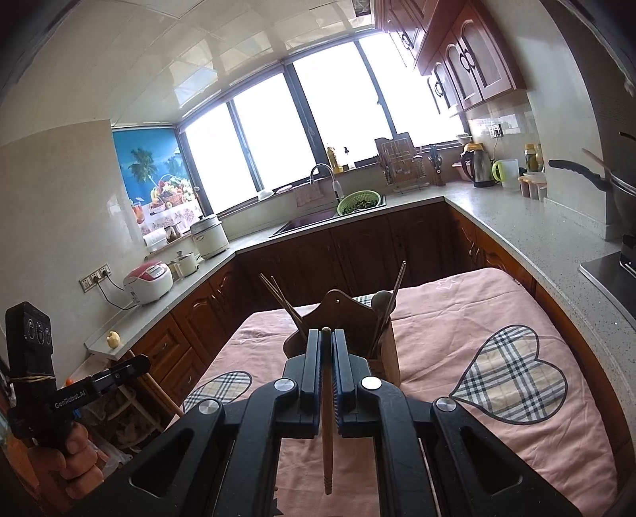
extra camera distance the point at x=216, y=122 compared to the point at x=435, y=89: 0.7 meters
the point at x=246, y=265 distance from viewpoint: 1.6 meters
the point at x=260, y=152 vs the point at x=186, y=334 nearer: The point at x=186, y=334
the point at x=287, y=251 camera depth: 1.5 meters
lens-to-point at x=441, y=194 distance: 1.2 meters
